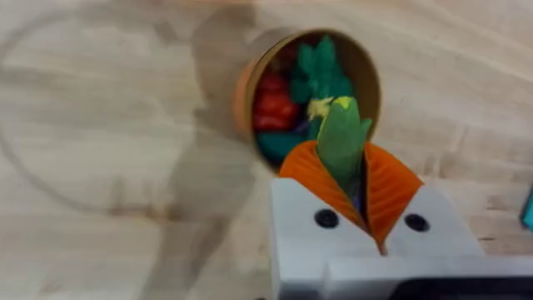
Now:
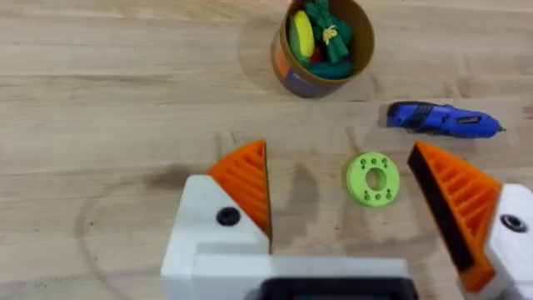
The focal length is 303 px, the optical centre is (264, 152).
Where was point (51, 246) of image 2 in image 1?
out of view
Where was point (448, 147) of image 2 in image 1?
out of view
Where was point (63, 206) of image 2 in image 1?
out of view
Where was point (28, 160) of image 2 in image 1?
out of view
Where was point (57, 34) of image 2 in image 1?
out of view
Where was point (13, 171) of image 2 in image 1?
out of view
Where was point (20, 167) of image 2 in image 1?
out of view
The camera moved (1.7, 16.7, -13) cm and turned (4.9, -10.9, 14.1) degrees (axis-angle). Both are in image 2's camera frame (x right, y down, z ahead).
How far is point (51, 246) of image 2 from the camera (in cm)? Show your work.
In image 1: out of view, so can't triangulate
Depth by eye ≈ 28.9 cm
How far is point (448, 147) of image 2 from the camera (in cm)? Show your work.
In image 1: out of view, so can't triangulate
Depth by eye ≈ 41.8 cm
